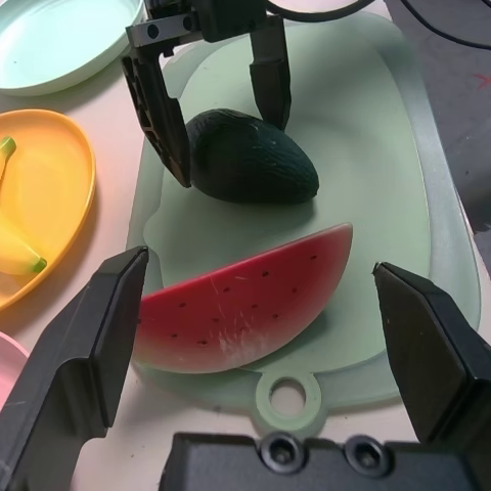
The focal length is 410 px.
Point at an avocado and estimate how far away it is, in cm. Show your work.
Location: (246, 161)
Endpoints: (252, 117), (252, 203)
Size in the image = 203 - 117 = 86 px
Actual size ≈ 5.4 cm
Distance = focal length × actual size / size in the image = 410 × 5.4 / 86 = 25.7 cm
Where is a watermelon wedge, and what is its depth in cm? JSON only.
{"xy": [217, 321], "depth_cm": 19.7}
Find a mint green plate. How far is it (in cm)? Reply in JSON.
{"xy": [37, 46], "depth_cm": 43.4}
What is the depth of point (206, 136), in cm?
24.7
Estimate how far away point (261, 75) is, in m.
0.269
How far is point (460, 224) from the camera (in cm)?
23.4
